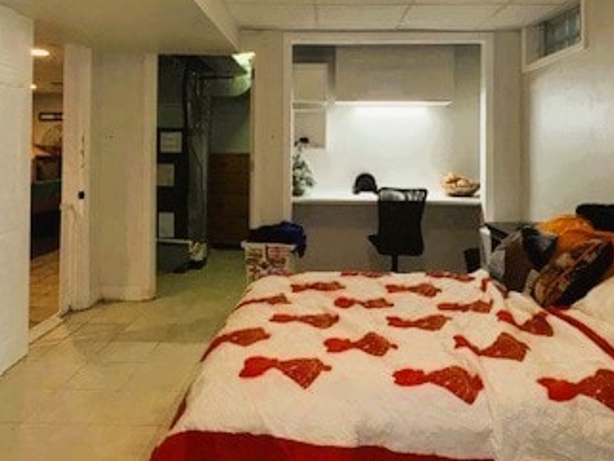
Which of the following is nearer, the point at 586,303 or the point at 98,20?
the point at 586,303

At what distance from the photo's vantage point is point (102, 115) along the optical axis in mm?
4285

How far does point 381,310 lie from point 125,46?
309 centimetres

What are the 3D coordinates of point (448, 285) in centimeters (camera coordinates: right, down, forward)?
(79, 28, 277)

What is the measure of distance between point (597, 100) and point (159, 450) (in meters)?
3.12

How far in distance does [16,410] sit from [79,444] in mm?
560

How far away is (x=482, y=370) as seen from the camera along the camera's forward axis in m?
1.75

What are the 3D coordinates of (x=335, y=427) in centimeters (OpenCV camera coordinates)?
(9, 56, 157)

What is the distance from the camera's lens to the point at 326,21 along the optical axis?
3955 millimetres

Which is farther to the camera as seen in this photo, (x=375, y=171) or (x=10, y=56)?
(x=375, y=171)

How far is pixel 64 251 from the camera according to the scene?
421 centimetres

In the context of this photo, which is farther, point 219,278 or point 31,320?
point 219,278

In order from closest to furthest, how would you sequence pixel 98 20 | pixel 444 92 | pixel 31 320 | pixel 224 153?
1. pixel 98 20
2. pixel 31 320
3. pixel 444 92
4. pixel 224 153

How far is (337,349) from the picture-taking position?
1.95 meters

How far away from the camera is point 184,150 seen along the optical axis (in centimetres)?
581

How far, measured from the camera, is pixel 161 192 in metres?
5.90

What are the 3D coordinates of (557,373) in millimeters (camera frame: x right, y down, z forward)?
(825, 448, 1690)

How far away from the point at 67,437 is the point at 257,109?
2852mm

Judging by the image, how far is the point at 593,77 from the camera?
3038mm

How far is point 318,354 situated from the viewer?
1.89 meters

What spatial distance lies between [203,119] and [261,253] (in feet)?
9.99

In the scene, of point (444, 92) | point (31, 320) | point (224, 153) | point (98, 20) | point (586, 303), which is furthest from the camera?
point (224, 153)

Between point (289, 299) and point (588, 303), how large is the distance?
1.35 metres
